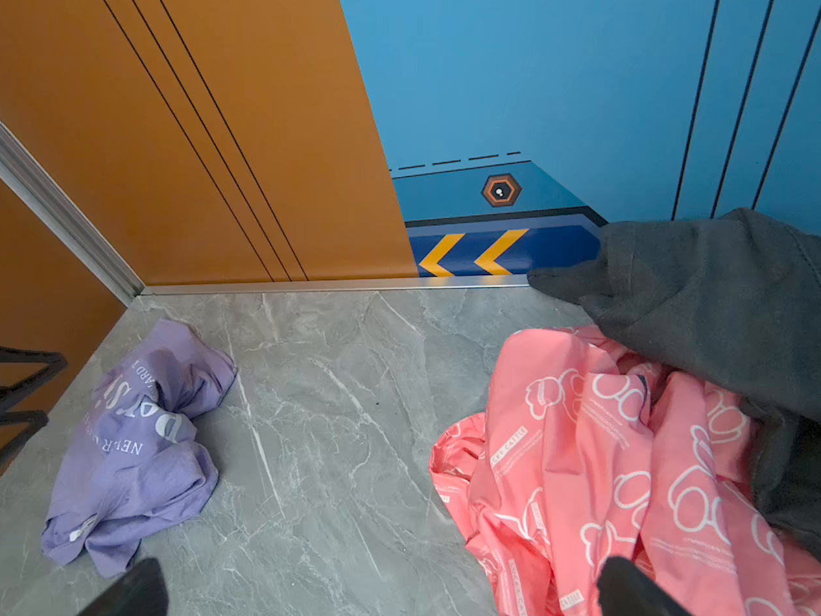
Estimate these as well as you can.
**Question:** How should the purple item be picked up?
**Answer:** Pinch a raised fold and lift

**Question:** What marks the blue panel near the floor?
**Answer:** It has two yellow chevrons pointing left on a dark blue band.

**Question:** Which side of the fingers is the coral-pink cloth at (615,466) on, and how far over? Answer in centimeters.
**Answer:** right 14.2

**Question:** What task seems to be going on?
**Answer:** Crumpled fabric items seem to be getting picked up or sorted.

